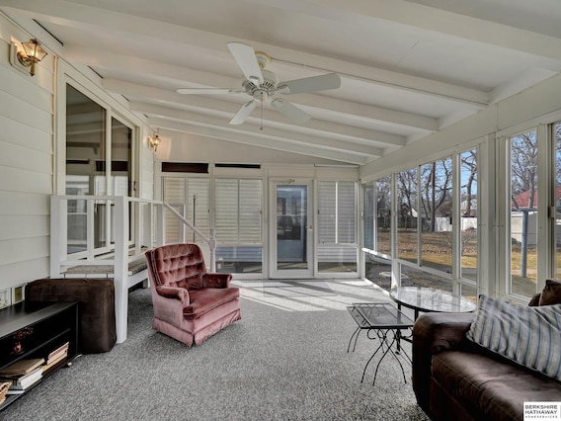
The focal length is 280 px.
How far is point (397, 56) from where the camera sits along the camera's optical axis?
2.33 m

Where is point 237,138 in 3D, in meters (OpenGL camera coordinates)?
(-0.80, 1.33, -5.14)

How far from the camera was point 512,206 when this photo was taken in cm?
253

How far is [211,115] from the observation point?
4430 mm

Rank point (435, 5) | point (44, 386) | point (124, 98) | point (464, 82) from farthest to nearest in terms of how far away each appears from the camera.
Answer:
point (124, 98), point (464, 82), point (44, 386), point (435, 5)

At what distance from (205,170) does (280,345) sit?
12.6ft

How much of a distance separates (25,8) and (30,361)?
274 centimetres

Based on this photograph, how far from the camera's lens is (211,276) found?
3599mm

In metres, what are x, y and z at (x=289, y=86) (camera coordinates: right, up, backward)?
(0.08, 1.00, -2.22)

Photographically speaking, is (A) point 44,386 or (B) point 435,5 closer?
(B) point 435,5

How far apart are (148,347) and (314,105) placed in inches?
124

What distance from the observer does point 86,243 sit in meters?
3.19

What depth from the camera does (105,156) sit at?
3.68 meters

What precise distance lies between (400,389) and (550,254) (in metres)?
1.58

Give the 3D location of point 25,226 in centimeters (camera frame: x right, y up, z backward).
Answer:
(-226, -14, -244)

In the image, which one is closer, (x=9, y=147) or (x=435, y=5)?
(x=435, y=5)

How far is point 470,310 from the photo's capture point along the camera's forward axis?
7.64ft

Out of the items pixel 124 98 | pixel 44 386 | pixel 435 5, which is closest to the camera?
pixel 435 5

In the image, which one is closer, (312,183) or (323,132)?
(323,132)

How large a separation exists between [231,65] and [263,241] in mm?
3534

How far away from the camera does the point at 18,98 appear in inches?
92.9

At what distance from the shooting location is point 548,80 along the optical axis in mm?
2132

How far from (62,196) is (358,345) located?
3.25m
